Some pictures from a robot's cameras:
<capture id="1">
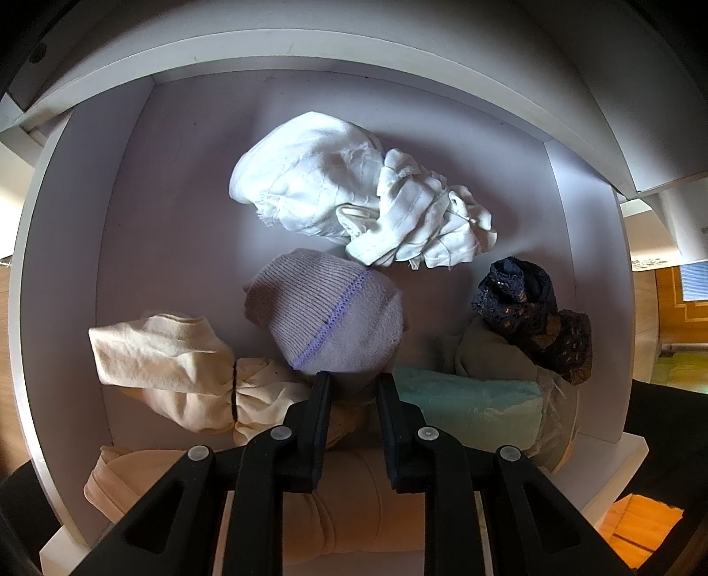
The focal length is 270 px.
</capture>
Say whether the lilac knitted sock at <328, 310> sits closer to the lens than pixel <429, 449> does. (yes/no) no
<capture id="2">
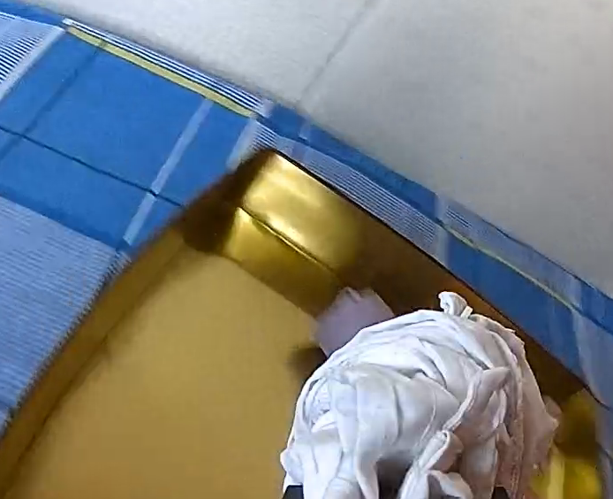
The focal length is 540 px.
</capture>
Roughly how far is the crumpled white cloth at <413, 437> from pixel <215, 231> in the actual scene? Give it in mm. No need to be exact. 269
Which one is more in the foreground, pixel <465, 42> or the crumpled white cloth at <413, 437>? crumpled white cloth at <413, 437>
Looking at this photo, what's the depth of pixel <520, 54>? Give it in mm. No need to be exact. 368
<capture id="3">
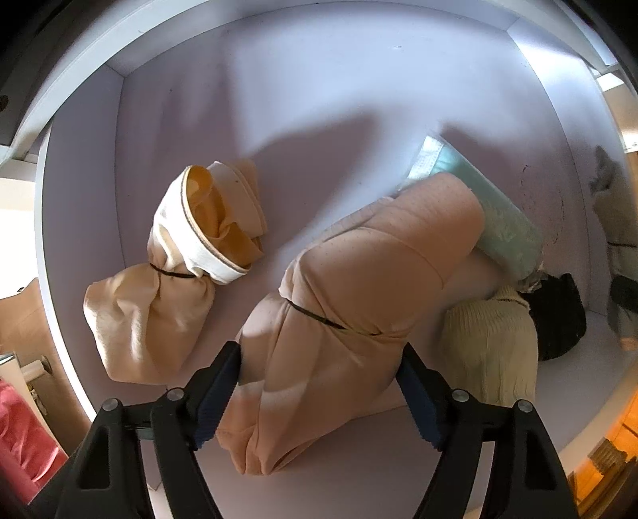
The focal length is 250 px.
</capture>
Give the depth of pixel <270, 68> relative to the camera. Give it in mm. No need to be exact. 124
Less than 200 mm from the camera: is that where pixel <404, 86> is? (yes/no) yes
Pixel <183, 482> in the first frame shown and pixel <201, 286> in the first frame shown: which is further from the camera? pixel <201, 286> in the first frame shown
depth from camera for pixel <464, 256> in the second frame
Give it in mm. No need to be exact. 461
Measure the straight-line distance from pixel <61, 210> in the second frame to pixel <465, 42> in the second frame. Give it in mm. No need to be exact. 297
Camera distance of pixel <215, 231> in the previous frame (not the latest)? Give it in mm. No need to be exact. 352
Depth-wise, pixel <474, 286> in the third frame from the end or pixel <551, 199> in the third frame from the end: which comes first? pixel <474, 286> in the third frame from the end
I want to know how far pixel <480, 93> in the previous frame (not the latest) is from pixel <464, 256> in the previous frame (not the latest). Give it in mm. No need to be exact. 145
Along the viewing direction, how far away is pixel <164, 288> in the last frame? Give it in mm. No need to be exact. 277
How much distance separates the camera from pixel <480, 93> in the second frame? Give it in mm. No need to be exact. 394
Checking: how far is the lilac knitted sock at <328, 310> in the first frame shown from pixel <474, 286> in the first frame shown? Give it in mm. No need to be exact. 166
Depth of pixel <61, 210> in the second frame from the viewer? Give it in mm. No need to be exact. 318
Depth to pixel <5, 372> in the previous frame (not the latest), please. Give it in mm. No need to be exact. 238
